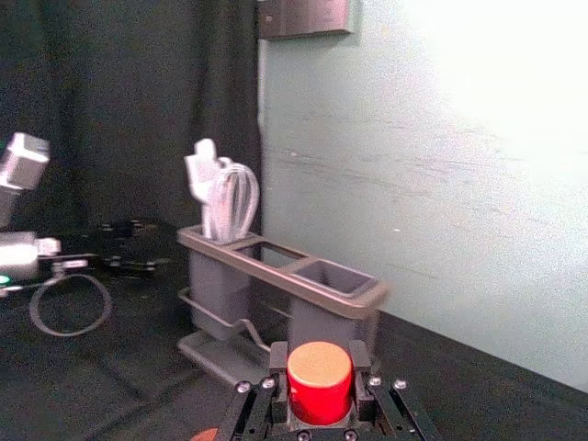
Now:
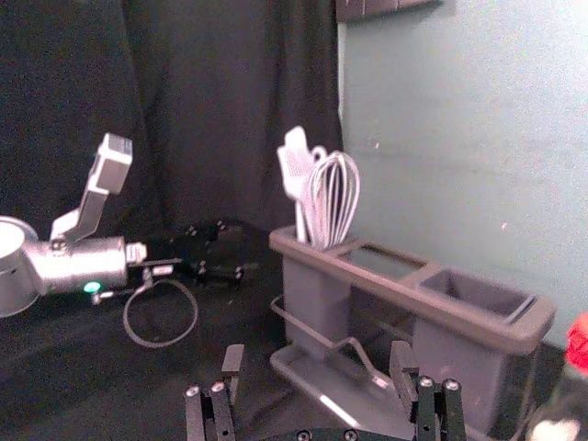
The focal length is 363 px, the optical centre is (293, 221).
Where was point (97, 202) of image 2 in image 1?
[9, 197]
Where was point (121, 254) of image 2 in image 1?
[32, 248]
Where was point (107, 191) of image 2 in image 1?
[20, 187]
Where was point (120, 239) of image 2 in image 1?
[32, 234]
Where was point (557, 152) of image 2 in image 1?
[434, 169]
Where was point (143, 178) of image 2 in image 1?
[57, 174]
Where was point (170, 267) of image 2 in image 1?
[83, 261]
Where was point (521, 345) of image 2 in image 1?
[358, 312]
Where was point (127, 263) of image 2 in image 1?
[38, 257]
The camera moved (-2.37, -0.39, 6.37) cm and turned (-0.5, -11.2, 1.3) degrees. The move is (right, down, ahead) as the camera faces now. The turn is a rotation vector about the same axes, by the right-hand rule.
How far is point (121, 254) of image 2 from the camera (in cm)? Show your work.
Match in image 1: (32, 248)
Lens distortion: small
Corrected for the turn = (32, 248) rotated by (0.5, 11.2, -1.3) degrees = (128, 247)
Parallax in x = 128 - 121 = 7 px, too small to triangulate
Estimated depth ≈ 39.9 cm
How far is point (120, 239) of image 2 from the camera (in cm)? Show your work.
Match in image 1: (32, 234)
Lens distortion: small
Corrected for the turn = (32, 234) rotated by (0.5, 11.2, -1.3) degrees = (128, 234)
Parallax in x = 128 - 120 = 8 px, too small to triangulate
Estimated depth ≈ 41.0 cm
